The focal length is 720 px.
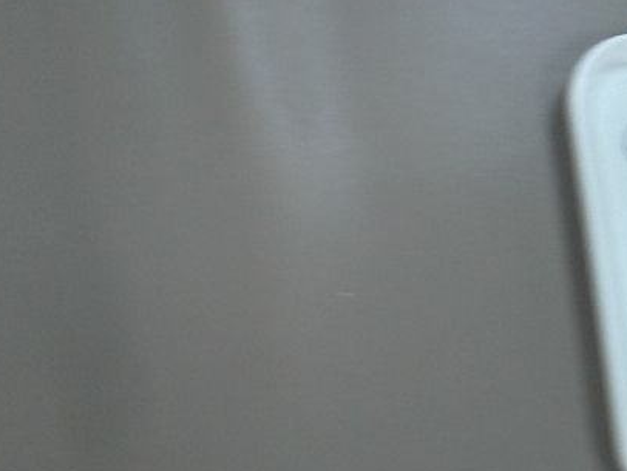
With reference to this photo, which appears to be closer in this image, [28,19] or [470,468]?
[470,468]

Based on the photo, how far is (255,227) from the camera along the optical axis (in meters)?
0.34

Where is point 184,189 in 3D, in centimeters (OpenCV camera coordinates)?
(-6.0, -2.2, 34.7)

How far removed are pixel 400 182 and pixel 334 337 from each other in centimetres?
8.2

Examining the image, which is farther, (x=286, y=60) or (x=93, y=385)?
(x=286, y=60)

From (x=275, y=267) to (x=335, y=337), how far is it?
0.04m

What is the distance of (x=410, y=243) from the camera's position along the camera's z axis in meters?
0.34

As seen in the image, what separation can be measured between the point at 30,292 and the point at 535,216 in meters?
0.24

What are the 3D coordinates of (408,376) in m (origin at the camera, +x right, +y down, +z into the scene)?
(0.044, 0.066, 0.331)

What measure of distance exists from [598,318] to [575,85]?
0.391ft

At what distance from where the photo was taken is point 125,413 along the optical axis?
32.5 centimetres

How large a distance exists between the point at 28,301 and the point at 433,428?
0.630ft

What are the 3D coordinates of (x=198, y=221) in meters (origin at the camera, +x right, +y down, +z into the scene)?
(-0.054, -0.006, 0.344)

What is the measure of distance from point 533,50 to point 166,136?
0.624 feet

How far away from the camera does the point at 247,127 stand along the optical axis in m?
0.35

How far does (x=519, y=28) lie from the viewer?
1.209 ft

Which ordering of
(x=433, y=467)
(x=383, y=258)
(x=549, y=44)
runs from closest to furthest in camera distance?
(x=433, y=467) → (x=383, y=258) → (x=549, y=44)

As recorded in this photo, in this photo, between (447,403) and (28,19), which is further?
(28,19)

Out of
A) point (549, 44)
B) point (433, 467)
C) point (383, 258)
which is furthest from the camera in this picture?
point (549, 44)

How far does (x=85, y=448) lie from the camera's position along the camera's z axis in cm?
32.2

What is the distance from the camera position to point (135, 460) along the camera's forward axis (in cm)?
32.1

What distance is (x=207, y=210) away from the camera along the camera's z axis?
1.133ft

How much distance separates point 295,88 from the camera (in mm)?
359
